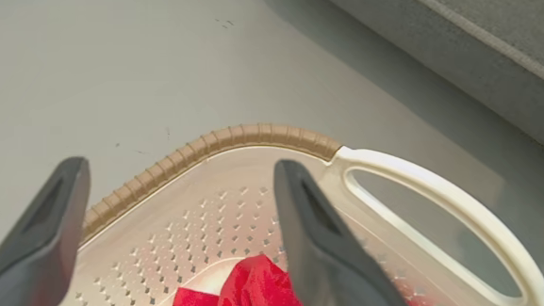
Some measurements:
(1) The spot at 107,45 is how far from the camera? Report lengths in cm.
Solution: Estimated at 46.0cm.
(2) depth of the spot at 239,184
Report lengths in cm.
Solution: Its depth is about 27.0cm.
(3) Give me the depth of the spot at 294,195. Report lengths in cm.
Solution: 9.8cm, roughly.
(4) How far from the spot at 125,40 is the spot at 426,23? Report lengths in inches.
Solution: Best guess: 11.1in.
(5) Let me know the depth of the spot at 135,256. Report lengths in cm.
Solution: 25.7cm, roughly.
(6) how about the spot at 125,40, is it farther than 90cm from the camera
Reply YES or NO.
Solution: NO
